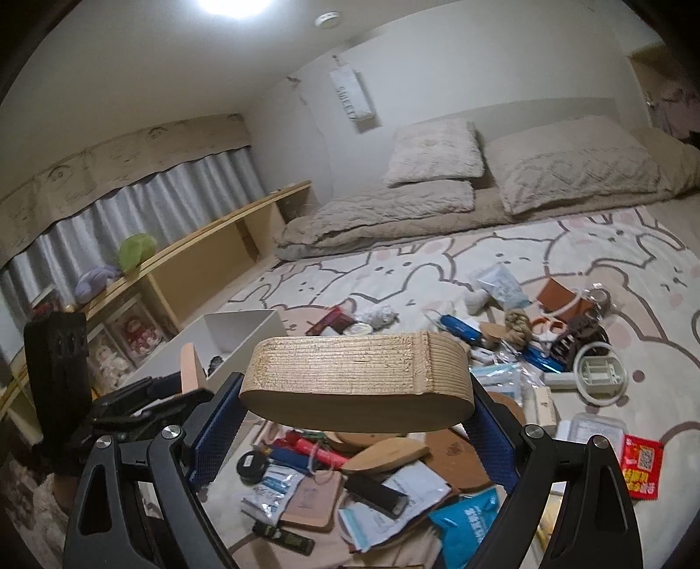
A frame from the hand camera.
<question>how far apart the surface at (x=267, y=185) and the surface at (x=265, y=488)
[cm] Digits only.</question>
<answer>165.2</answer>
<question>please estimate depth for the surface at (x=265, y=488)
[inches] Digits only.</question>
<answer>9.8</answer>
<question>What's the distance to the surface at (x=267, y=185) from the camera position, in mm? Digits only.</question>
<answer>1531</answer>
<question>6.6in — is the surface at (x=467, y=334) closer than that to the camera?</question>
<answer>nope</answer>
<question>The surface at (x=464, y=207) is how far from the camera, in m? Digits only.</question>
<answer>0.774</answer>
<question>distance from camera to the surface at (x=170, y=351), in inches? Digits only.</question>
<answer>19.6</answer>
